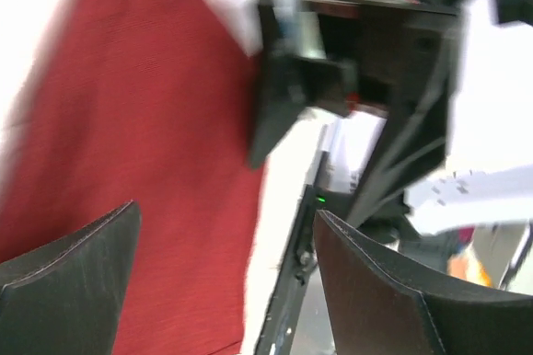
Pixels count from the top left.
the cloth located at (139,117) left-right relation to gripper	left
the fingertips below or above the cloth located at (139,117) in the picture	below
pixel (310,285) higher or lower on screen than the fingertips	lower
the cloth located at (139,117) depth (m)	0.184
